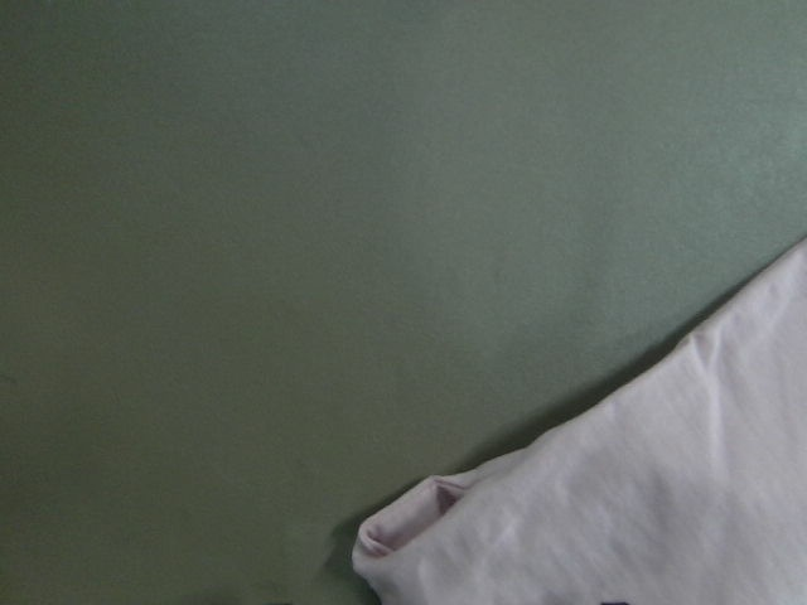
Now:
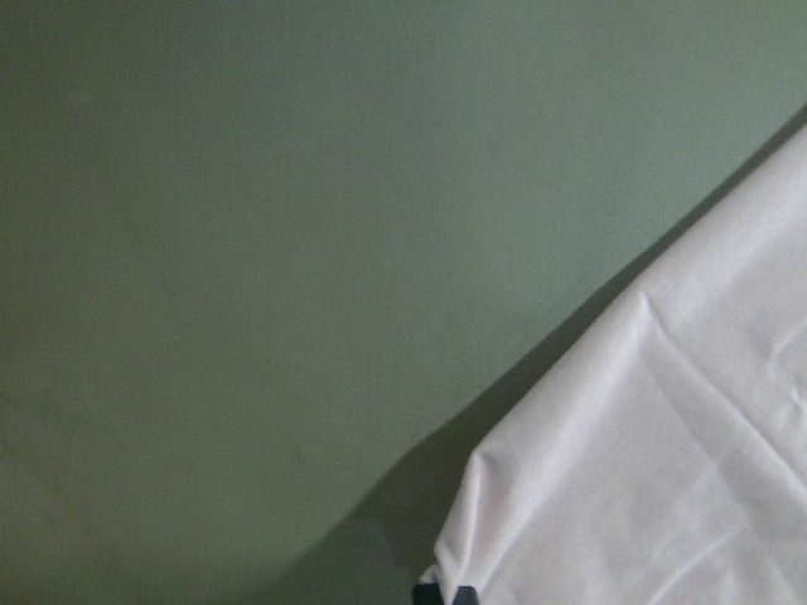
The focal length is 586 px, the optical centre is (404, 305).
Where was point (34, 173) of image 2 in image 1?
out of view
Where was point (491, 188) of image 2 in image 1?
[320, 185]
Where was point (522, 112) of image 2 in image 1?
[332, 97]
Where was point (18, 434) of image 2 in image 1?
out of view
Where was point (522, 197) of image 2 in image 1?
[356, 185]
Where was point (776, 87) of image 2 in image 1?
out of view
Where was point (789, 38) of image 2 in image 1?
out of view
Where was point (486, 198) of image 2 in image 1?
[317, 197]
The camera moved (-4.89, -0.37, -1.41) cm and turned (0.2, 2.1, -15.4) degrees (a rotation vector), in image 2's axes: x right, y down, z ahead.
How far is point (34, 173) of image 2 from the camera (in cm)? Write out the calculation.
Match in image 1: out of view, so can't triangulate
Depth by eye ≈ 17.5 cm
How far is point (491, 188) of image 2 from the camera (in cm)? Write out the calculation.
Match in image 1: (320, 185)
Lens distortion: small
With the camera's turn undone = (320, 185) rotated by (-0.2, -2.1, 15.4) degrees = (333, 166)
Disparity in x = 333 - 491 = -158 px
Pixels from centre = 333 - 404 = -71 px
Depth = (focal length * move right - pixels from centre * move ahead) / disparity = (586 * (-4.89) - (-71) * (-1.41)) / (-158) = (-2865.54 - 100.11) / (-158) = -2965.65 / (-158) = 18.8 cm
